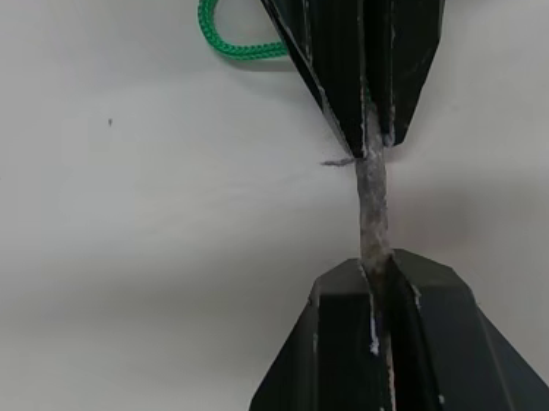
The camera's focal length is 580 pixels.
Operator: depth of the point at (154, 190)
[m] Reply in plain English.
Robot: The camera sees the point at (154, 190) at a depth of 0.106 metres.
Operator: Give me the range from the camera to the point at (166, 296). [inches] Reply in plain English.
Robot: The point at (166, 296) is at a depth of 4.1 inches.
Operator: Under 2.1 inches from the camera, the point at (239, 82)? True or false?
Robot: False.
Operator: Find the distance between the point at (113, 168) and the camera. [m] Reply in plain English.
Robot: The camera sees the point at (113, 168) at a depth of 0.108 metres.
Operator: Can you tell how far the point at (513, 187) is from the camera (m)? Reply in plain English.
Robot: The depth of the point at (513, 187) is 0.099 metres.
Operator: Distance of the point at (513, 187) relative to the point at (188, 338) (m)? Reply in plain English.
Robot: The real-world distance between the point at (188, 338) and the point at (513, 187) is approximately 0.064 metres.
